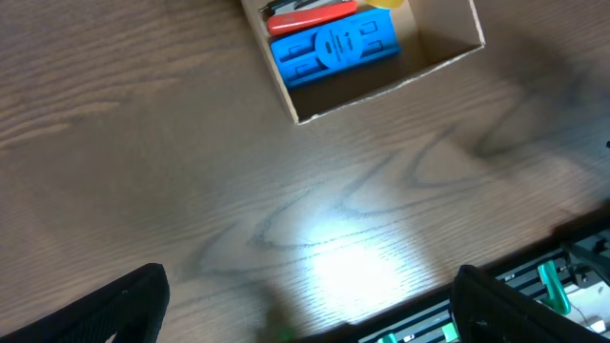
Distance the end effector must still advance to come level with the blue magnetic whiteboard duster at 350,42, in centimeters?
Close to 29.7 cm.

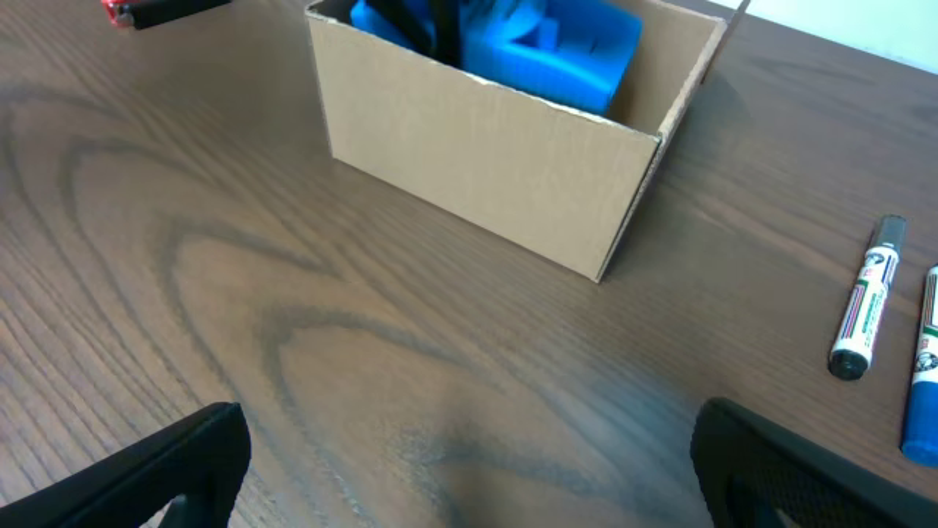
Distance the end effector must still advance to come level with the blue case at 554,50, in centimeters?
Close to 18.1 cm.

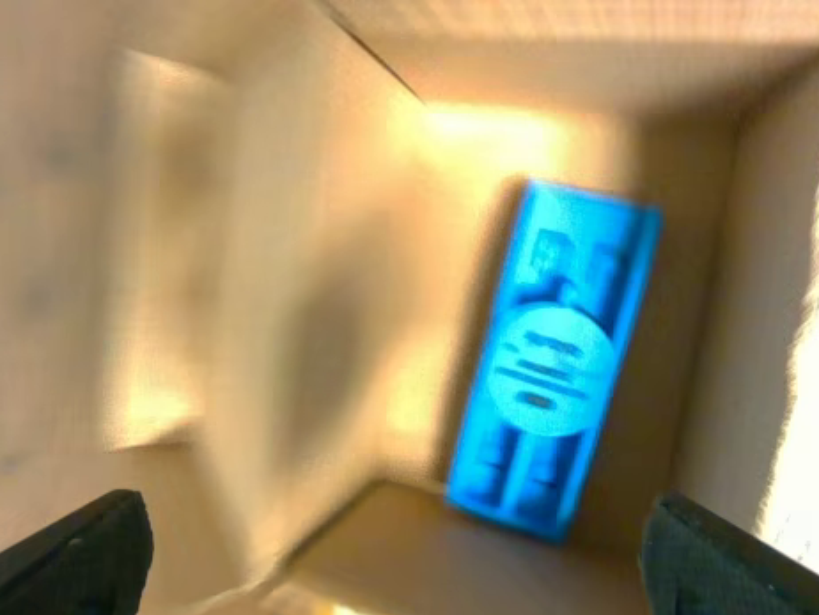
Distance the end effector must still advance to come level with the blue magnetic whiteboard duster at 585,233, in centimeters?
Close to 15.7 cm.

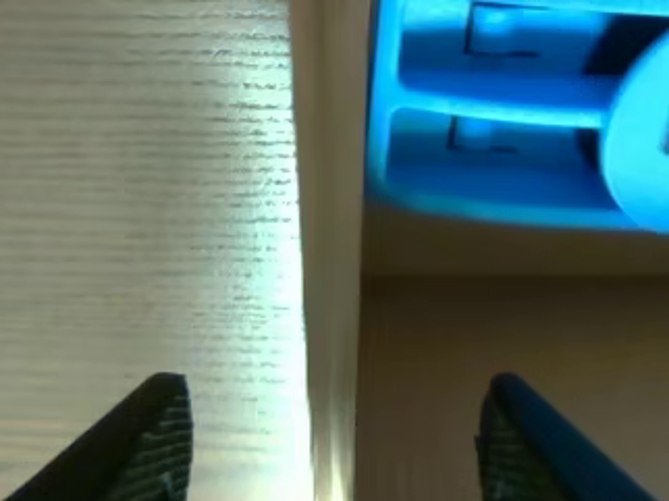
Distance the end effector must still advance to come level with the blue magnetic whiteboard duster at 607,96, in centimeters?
Close to 5.4 cm.

